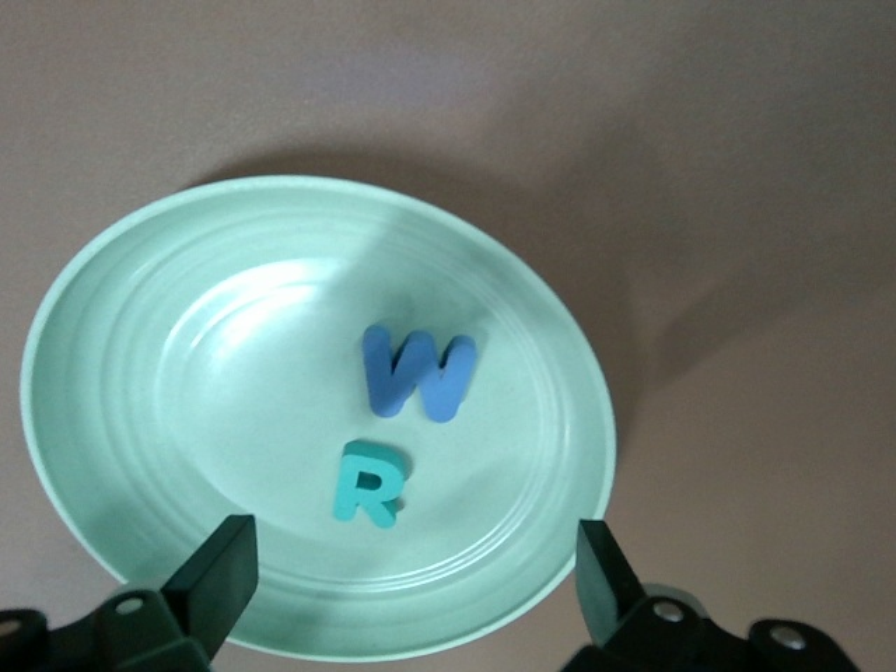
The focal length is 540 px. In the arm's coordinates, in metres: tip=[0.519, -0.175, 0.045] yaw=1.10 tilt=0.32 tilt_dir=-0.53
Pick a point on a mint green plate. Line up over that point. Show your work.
Mint green plate: pixel (193, 392)
Going straight down, the gripper lands at: (427, 453)
Gap right in the image ≈ -0.086 m
Gap up in the image ≈ 0.027 m
Image right, in the arm's axes = (cos(yaw), sin(yaw)) = (cos(1.10), sin(1.10)) = (0.454, 0.891)
Image up, in the arm's axes = (-sin(yaw), cos(yaw)) = (-0.891, 0.454)
Move = gap right × image right + gap up × image up = -0.086 × (0.454, 0.891) + 0.027 × (-0.891, 0.454) = (-0.063, -0.064) m
Target = tip + move = (0.519, -0.175) + (-0.063, -0.064) = (0.456, -0.239) m
Length of the move = √((-0.063)² + (-0.064)²) = 0.090 m
Lined up to begin with (within 0.02 m)? 0.090 ≥ 0.02, so no
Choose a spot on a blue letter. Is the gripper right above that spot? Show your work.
Blue letter: pixel (443, 384)
Going straight down, the gripper lands at: (427, 453)
Gap right in the image ≈ 0.007 m
Gap up in the image ≈ 0.034 m
Image right, in the arm's axes = (cos(yaw), sin(yaw)) = (cos(1.10), sin(1.10)) = (0.454, 0.891)
Image up, in the arm's axes = (-sin(yaw), cos(yaw)) = (-0.891, 0.454)
Move = gap right × image right + gap up × image up = 0.007 × (0.454, 0.891) + 0.034 × (-0.891, 0.454) = (-0.027, 0.022) m
Target = tip + move = (0.519, -0.175) + (-0.027, 0.022) = (0.492, -0.153) m
Length of the move = √((-0.027)² + 0.022²) = 0.035 m
Lined up (within 0.02 m)? 0.035 ≥ 0.02, so no
